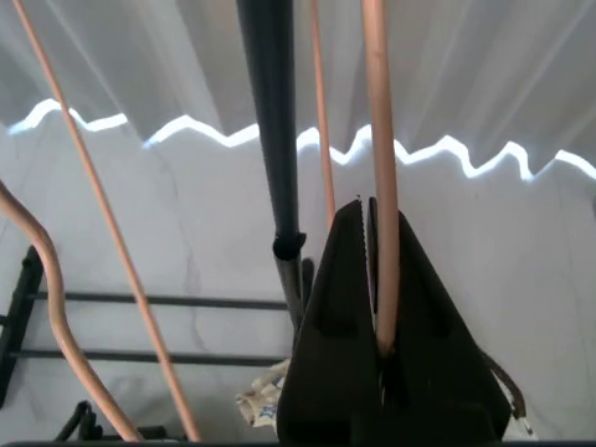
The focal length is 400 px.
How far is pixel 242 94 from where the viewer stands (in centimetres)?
107.2

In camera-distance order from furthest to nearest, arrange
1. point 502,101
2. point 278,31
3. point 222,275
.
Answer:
1. point 222,275
2. point 502,101
3. point 278,31

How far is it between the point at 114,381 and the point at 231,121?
74.4 centimetres

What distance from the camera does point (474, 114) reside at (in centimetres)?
101.7

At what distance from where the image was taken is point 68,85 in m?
1.113

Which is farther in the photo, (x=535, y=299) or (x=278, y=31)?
(x=535, y=299)

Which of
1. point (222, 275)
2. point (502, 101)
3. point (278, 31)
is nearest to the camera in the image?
point (278, 31)

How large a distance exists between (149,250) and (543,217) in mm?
1167

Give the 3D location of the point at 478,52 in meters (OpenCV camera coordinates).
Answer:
(0.384, -0.363, 0.815)

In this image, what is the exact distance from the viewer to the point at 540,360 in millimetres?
1031

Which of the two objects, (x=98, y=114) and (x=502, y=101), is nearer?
(x=502, y=101)

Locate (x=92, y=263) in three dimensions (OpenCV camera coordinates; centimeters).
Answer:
(-55.3, 11.0, 113.3)

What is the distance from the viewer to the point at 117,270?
1.125 meters

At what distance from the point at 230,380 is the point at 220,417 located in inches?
3.46

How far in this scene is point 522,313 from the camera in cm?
107.3

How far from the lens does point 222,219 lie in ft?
3.859

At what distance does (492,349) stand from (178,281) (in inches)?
34.37

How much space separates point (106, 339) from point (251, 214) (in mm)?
494

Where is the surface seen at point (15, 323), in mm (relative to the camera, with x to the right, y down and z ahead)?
(-696, 248, 1046)

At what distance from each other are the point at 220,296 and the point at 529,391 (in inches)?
33.96

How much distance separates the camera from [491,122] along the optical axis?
1042mm

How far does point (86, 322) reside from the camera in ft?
3.529

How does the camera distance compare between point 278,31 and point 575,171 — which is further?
point 575,171
